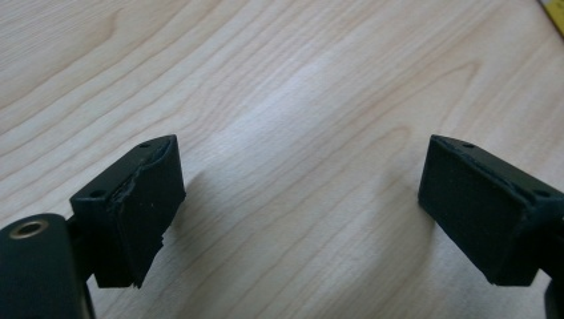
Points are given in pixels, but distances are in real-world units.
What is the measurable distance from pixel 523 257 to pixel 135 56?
14.5 cm

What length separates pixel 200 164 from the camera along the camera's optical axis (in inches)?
4.05

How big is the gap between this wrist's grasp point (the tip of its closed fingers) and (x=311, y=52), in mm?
54

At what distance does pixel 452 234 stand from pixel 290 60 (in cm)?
8.8

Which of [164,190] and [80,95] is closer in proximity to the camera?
[164,190]

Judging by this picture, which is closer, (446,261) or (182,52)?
(446,261)

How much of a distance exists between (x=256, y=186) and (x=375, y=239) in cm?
4.3

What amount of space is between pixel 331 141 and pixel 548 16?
12.5 centimetres

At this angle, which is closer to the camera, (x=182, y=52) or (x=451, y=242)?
(x=451, y=242)

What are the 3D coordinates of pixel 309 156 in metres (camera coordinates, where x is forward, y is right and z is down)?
(0.105, 0.010, -0.001)

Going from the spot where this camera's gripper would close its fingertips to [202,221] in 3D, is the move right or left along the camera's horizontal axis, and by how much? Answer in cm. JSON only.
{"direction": "left", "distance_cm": 3.6}

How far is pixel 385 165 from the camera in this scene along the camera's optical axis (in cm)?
10.3

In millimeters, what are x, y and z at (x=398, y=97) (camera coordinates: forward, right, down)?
(115, 47, -25)

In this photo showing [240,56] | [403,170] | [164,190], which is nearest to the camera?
[164,190]

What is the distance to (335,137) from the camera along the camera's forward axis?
0.108 m

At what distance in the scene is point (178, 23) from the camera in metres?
0.130

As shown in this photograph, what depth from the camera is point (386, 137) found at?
10.8cm

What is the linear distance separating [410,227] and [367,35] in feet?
0.280

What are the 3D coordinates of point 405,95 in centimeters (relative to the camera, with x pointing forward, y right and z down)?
(11.6, 5.0, -2.6)

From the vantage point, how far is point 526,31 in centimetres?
13.0

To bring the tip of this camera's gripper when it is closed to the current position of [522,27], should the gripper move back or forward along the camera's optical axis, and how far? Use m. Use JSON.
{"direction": "forward", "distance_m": 0.019}

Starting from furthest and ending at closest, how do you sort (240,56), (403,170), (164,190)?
(240,56) → (403,170) → (164,190)

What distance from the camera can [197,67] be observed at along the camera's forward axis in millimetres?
120

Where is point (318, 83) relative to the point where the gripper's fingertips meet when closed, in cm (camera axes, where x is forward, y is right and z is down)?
(0.5, 0.5, -3.8)

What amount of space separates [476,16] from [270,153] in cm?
11.9

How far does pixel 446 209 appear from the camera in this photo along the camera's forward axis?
0.262 feet

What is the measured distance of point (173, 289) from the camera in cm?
8.7
